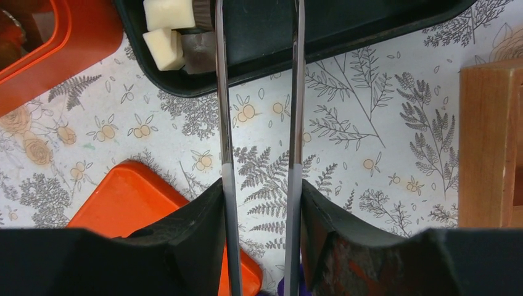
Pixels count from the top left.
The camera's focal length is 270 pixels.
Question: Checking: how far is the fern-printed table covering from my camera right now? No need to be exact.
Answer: 21 cm

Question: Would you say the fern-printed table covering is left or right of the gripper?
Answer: Right

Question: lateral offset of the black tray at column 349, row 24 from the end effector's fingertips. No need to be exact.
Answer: 6 cm right

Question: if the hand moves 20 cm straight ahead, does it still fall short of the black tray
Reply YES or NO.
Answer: NO

